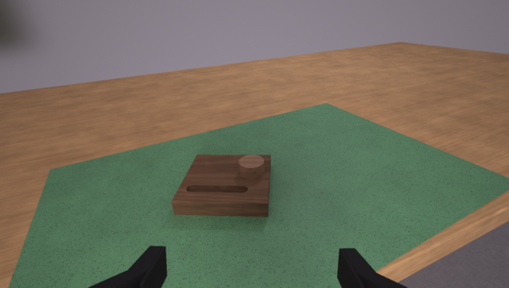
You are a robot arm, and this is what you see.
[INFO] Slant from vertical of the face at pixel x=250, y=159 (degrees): 90
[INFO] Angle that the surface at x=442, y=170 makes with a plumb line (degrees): 90
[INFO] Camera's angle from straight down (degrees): 62
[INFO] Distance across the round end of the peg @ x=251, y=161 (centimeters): 3
